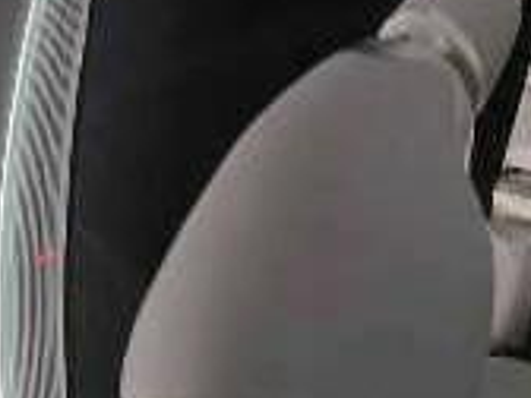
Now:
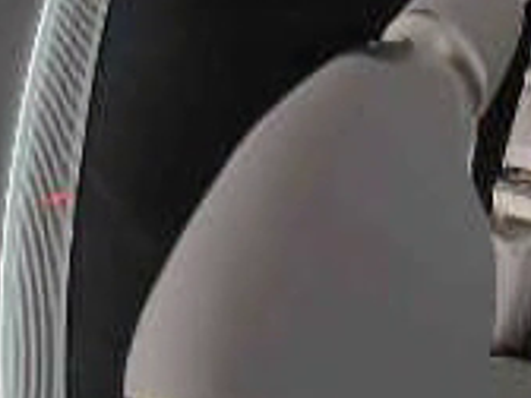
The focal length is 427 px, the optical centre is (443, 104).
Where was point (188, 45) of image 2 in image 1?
[164, 83]
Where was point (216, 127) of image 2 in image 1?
[197, 160]
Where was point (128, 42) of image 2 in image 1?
[105, 90]
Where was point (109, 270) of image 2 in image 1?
[103, 318]
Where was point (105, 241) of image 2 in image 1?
[98, 290]
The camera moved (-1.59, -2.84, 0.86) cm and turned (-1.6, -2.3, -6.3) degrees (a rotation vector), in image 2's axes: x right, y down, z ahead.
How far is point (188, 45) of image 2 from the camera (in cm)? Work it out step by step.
Same point in image 1: (164, 83)
Lens distortion: too large to triangulate
Depth: about 109.8 cm
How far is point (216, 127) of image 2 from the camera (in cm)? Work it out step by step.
Same point in image 1: (197, 160)
Lens distortion: too large to triangulate
Depth: about 98.4 cm
